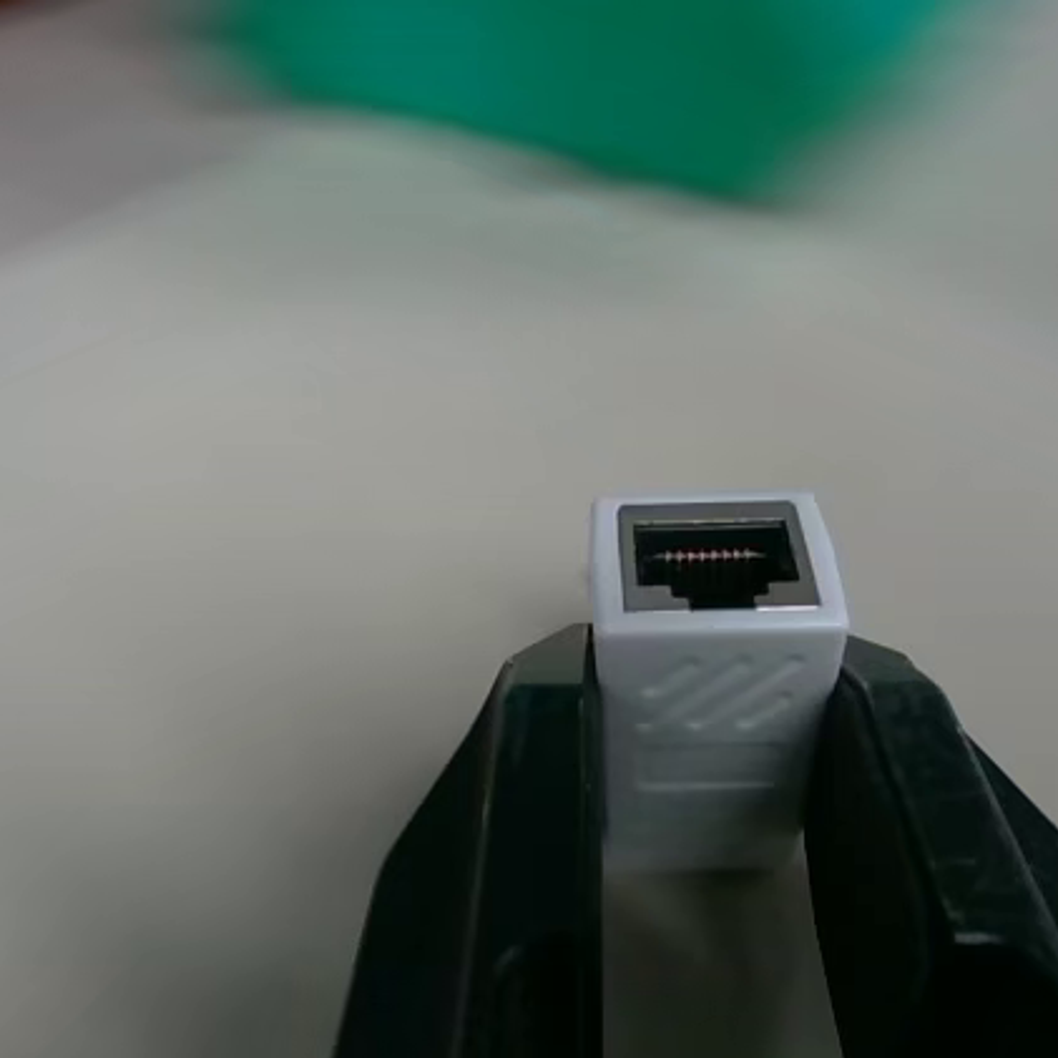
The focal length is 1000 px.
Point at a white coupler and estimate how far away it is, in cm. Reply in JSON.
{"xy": [717, 619], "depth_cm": 7.8}
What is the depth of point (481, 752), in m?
0.072
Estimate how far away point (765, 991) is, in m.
0.087
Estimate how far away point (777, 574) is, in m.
0.086
